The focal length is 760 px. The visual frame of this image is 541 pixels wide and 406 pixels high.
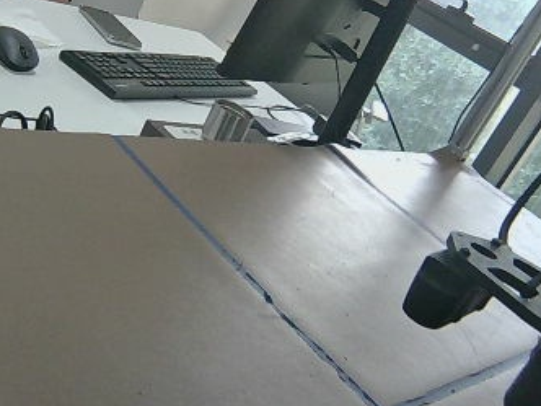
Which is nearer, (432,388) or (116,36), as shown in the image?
(432,388)

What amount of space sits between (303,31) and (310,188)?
31.5cm

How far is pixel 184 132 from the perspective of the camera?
100.7 cm

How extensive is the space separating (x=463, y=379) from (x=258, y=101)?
0.905 metres

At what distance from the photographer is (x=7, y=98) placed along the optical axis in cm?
99.9

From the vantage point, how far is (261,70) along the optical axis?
1.138m

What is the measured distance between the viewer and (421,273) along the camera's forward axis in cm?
40.2

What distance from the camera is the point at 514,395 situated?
1.294 feet

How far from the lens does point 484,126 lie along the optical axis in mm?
1377

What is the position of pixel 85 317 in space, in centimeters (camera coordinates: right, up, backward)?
(-13.0, -8.1, -52.8)

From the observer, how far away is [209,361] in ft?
1.821

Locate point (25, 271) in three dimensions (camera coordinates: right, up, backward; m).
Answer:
(-0.177, -0.050, -0.536)

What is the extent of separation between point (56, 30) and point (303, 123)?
51.8 cm

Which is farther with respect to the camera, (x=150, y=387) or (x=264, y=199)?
(x=264, y=199)

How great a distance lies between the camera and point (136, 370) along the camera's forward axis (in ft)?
1.662

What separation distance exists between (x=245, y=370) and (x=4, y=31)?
0.771m

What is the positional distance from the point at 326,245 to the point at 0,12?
76.3 cm

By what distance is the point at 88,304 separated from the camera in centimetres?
54.2

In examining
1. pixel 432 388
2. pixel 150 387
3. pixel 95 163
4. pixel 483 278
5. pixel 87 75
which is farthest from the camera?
pixel 87 75

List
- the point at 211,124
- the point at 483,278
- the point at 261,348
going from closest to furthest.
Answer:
the point at 483,278 < the point at 261,348 < the point at 211,124

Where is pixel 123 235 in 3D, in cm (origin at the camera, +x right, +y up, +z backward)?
(-12.6, -2.8, -64.3)

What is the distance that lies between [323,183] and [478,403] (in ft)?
1.225

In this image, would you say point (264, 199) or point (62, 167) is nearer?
point (62, 167)
